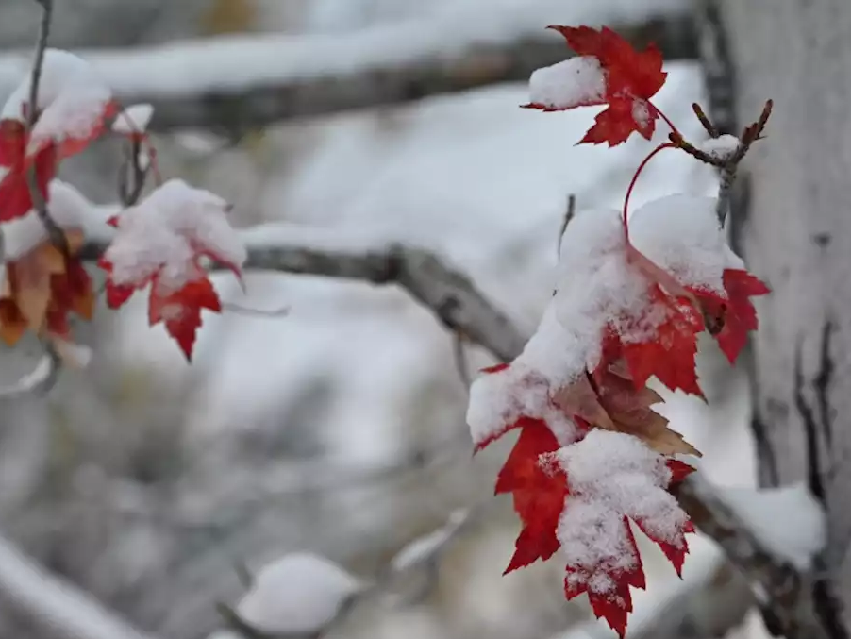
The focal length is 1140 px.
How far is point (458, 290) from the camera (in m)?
0.509
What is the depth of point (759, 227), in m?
0.533
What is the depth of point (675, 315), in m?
0.332
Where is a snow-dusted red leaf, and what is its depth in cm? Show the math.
Pixel: (611, 514)
Endpoints: (619, 637), (621, 434)
Span in the image = √((621 − 619)² + (637 − 434)²) = 203 px
Physical span ≈ 5.8 cm
Distance from the camera = focal length × physical span / span in the image = 1140 × 5.8 / 203 = 32.6 cm
